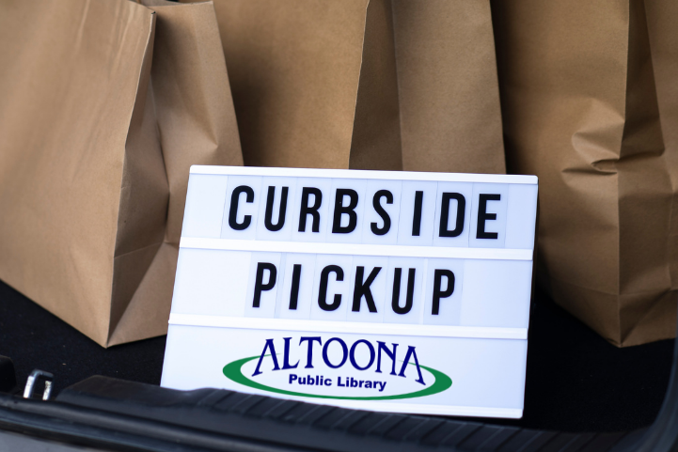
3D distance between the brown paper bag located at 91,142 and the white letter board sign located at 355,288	28 cm
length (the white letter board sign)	29 cm
